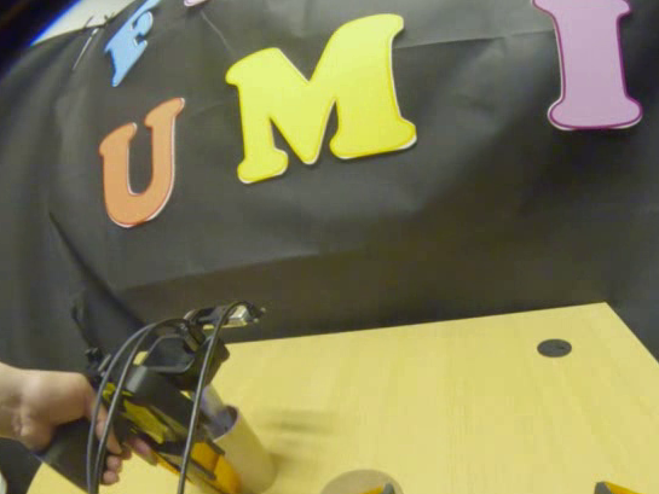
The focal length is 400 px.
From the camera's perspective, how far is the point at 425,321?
0.73 meters

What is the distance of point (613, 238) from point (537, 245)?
143mm

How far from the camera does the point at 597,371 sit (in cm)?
41.2

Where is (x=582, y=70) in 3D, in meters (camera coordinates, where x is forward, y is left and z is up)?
(0.491, -0.366, 0.366)

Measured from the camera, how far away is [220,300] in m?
0.87

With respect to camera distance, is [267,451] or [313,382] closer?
[267,451]

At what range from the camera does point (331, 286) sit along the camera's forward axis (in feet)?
2.52

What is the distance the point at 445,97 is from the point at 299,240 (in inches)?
15.62

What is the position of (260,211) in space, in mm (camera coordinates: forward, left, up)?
(777, 143, 82)

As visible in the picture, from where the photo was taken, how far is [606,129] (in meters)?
0.50

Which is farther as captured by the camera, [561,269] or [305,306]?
[305,306]

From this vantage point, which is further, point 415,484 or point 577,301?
point 577,301

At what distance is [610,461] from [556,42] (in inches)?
28.11

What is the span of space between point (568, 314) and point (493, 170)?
0.34 m

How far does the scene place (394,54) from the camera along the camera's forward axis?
0.61m

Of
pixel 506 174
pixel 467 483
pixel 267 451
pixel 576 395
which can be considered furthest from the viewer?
pixel 506 174

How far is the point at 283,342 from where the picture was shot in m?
0.82

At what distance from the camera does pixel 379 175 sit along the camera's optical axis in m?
0.68

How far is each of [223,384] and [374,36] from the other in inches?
30.07

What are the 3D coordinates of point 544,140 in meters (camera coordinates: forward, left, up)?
(0.550, -0.330, 0.217)

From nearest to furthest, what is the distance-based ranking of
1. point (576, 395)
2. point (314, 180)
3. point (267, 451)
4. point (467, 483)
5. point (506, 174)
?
point (467, 483)
point (576, 395)
point (267, 451)
point (506, 174)
point (314, 180)

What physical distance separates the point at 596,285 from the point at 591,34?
544mm

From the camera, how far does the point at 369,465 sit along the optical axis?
1.278 feet
